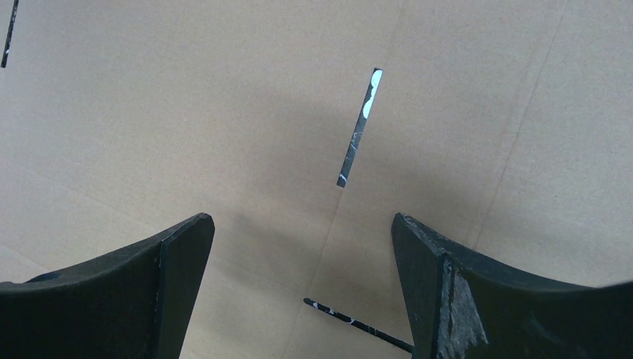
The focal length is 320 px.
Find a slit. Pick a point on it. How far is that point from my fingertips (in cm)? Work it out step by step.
Where the fingertips would meet: at (300, 221), depth ≈ 14.9 cm
Slit: at (357, 127), depth ≈ 15.8 cm
Ahead = object depth − fingertip depth = 15.8 − 14.9 = 0.9 cm
Right of the fingertips ≈ 2.7 cm
Down from the fingertips ≈ -4.4 cm
Distance = √(ahead² + right² + down²) = √(0.9² + 2.7² + (-4.4)²) = 5.2 cm
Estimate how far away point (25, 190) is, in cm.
22.2
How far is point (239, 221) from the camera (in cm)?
17.6
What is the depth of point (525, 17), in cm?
13.7
